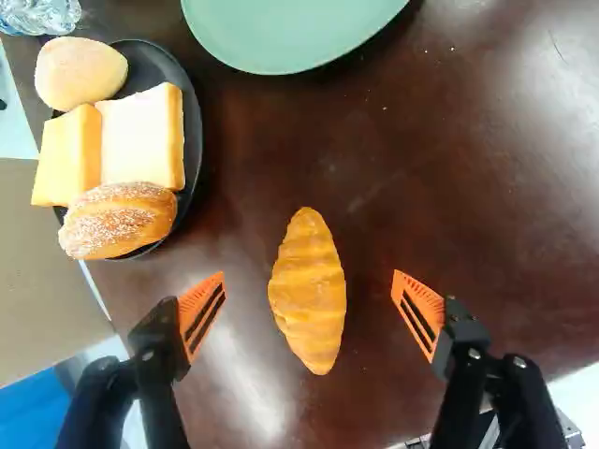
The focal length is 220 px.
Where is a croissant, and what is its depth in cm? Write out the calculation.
Location: (306, 285)
Edges: (306, 208), (306, 367)
Size in pixels = 367 - 208 = 159 px
Actual size ~ 13.4 cm
Depth = focal length * actual size / size in pixels = 220 * 13.4 / 159 = 18.5 cm
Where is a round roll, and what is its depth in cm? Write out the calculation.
Location: (115, 219)
Edges: (61, 226), (176, 212)
Size in pixels = sqrt((176 - 61)**2 + (226 - 212)**2) = 116 px
Actual size ~ 10.6 cm
Depth = focal length * actual size / size in pixels = 220 * 10.6 / 116 = 20.1 cm
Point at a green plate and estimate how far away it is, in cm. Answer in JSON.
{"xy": [258, 36], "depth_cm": 21.5}
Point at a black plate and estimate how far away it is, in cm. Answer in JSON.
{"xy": [153, 65], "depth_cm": 24.6}
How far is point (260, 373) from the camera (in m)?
0.230
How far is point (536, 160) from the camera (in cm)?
16.5
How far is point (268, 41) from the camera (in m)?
0.213
